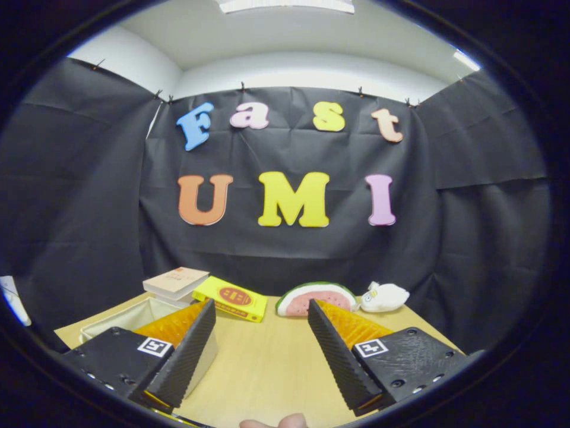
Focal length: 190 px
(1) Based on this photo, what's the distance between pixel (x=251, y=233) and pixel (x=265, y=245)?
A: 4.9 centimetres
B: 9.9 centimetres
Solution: B
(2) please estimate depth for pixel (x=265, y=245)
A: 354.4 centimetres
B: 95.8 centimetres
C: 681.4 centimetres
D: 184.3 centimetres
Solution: B
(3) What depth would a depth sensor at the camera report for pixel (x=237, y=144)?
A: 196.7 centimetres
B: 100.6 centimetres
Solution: B
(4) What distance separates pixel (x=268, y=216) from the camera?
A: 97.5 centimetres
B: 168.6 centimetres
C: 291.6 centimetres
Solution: A
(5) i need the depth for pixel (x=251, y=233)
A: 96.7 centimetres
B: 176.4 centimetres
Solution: A
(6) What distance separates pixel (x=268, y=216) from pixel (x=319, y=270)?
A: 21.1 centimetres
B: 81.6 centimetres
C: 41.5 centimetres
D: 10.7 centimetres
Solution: C
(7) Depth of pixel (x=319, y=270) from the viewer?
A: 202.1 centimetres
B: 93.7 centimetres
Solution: B
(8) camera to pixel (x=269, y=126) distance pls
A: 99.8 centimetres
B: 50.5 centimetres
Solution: A
